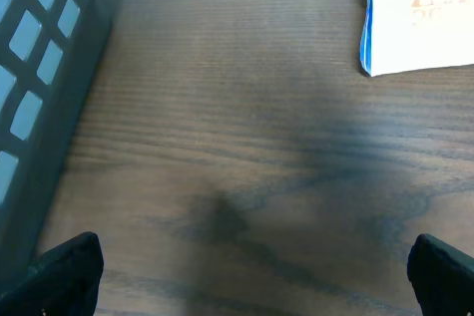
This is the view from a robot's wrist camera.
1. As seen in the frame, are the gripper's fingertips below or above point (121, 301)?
The gripper's fingertips appear above point (121, 301) in the frame.
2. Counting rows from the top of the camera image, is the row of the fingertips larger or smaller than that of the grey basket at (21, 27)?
The row number is larger for the fingertips.
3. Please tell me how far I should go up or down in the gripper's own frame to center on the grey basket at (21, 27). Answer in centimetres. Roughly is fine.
You'd move 5 cm up.
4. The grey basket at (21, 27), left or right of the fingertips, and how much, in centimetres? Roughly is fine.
Just about 12 cm to the left.
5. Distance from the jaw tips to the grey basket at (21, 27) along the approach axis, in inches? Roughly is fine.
About 4 in along the axis.
